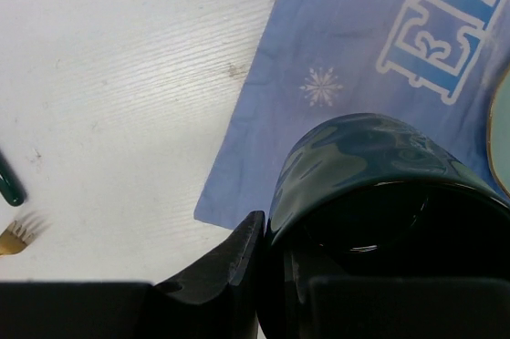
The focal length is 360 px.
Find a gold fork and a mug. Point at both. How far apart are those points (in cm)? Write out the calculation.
Gold fork: pixel (15, 239), depth ≈ 33.4 cm
Mug: pixel (351, 184), depth ≈ 11.1 cm
Gap in the image plane ≈ 28.5 cm
Depth gap = 33.4 − 11.1 = 22.3 cm
Straight-line distance = √(gap in the image plane² + depth gap²) = √(28.5² + 22.3²) = 36.2 cm
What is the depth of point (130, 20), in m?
0.282
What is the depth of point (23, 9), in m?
0.276
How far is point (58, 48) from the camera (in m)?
0.286
